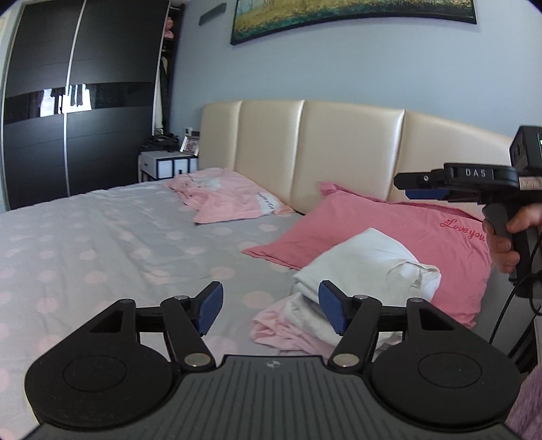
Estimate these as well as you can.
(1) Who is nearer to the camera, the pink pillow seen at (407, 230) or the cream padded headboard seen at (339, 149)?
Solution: pink pillow
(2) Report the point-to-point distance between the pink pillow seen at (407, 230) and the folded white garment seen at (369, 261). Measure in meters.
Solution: 0.27
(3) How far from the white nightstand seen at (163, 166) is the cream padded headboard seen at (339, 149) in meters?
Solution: 1.27
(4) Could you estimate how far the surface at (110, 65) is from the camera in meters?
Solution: 1.60
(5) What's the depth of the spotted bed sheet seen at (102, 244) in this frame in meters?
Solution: 0.73
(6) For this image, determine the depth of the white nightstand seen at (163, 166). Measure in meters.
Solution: 1.66
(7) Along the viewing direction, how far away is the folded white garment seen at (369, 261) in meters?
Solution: 0.47
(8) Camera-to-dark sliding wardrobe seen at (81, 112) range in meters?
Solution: 1.60
